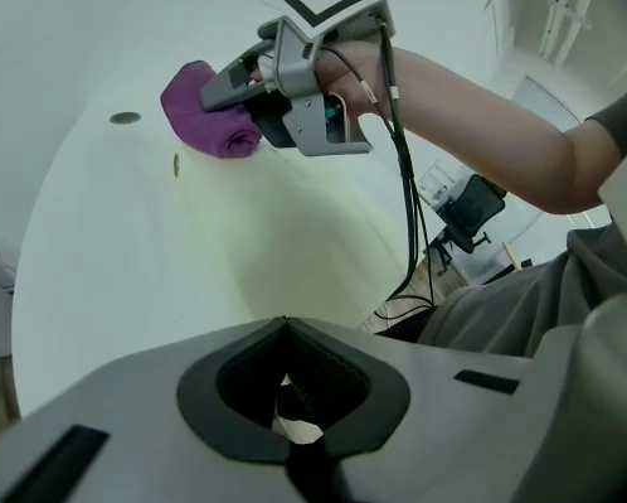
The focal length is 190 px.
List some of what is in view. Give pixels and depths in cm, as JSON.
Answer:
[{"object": "board", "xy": [297, 238], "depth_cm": 26.0}, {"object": "cloth", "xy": [207, 111], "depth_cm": 14.8}]

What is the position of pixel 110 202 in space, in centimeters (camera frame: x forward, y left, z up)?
(14.5, 23.8, 5.3)

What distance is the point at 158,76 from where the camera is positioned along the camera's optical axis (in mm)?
262

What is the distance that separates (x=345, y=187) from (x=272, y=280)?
312 mm

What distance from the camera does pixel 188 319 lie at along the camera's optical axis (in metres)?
0.141

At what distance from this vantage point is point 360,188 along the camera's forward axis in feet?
1.527

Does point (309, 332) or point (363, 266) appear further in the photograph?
point (363, 266)

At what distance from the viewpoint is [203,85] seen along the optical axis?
142 mm

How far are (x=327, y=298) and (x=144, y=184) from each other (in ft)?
0.920

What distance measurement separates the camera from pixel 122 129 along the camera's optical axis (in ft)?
0.672

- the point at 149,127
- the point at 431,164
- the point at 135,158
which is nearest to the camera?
the point at 135,158

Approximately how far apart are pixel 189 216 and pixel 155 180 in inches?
3.29

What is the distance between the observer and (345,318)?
223mm

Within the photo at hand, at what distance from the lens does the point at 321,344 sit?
0.273ft

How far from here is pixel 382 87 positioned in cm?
12.2

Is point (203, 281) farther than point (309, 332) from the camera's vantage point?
Yes

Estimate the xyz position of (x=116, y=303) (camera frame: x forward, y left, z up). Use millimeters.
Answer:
(111, 165, -50)

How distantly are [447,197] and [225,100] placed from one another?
10.158 ft
